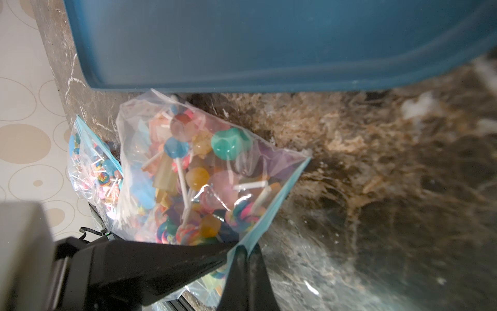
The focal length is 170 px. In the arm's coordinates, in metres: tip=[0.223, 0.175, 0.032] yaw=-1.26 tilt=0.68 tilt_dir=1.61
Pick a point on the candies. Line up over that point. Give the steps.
Candies: at (197, 177)
Spot straight below the gripper: (271, 227)
Gap right in the picture: about -0.043 m
Gap up in the picture: about 0.029 m
Picture right, in the arm's axes = (cos(yaw), sin(yaw)) = (cos(-1.26), sin(-1.26)) = (0.306, -0.952)
Picture up, in the arm's axes = (-sin(yaw), cos(yaw)) = (0.952, 0.306)
Move = gap right * picture right + gap up * picture up = -0.043 * (0.306, -0.952) + 0.029 * (0.952, 0.306) = (0.014, 0.050) m
Goal = tip + move = (0.223, 0.175) + (0.014, 0.050) = (0.237, 0.225) m
Distance to move = sqrt(0.014^2 + 0.050^2) = 0.052 m
Lined up already (within 0.02 m)? 0.052 >= 0.02, so no
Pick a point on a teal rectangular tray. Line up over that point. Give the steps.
Teal rectangular tray: at (269, 40)
Spot straight below the gripper: (271, 227)
Gap right in the picture: about -0.002 m
Gap up in the picture: about 0.099 m
Picture right, in the arm's axes = (cos(yaw), sin(yaw)) = (cos(-1.26), sin(-1.26)) = (0.306, -0.952)
Picture up, in the arm's axes = (-sin(yaw), cos(yaw)) = (0.952, 0.306)
Move = gap right * picture right + gap up * picture up = -0.002 * (0.306, -0.952) + 0.099 * (0.952, 0.306) = (0.094, 0.032) m
Goal = tip + move = (0.223, 0.175) + (0.094, 0.032) = (0.317, 0.207) m
Distance to move = sqrt(0.094^2 + 0.032^2) = 0.099 m
Lined up already (within 0.02 m)? 0.099 >= 0.02, so no
